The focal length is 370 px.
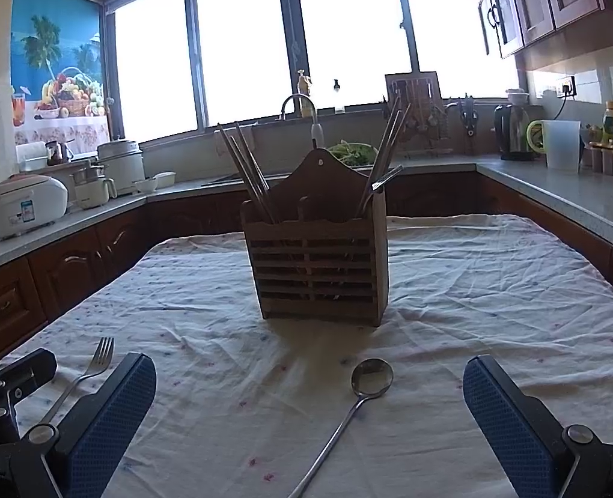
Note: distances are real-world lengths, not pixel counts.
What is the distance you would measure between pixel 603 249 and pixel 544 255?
0.401 feet

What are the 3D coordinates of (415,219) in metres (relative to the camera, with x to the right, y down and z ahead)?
(0.205, -0.055, 0.675)

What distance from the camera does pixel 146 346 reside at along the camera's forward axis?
385 mm

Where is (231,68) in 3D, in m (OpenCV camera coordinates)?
(-0.467, -1.115, 2.069)

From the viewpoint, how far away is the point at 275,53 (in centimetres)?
198.9

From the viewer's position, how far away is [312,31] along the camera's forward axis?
6.234 feet

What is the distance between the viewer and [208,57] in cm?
207.1

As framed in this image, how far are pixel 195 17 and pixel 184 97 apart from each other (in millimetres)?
556

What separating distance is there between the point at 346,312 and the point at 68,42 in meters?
2.466

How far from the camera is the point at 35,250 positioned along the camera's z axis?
972 millimetres

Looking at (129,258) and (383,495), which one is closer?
(383,495)

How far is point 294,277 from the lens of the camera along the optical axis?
0.402 meters

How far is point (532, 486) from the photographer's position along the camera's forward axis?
2.36 inches

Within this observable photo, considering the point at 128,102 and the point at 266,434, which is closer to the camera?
the point at 266,434

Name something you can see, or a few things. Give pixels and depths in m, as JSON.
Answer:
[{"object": "fork", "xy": [92, 370], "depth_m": 0.339}, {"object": "wooden utensil holder", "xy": [318, 257], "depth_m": 0.385}, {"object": "spoon", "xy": [330, 443], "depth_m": 0.231}]

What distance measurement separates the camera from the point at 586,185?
2.240ft

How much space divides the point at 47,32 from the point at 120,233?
1.462 m

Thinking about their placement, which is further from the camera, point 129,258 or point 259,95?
point 259,95
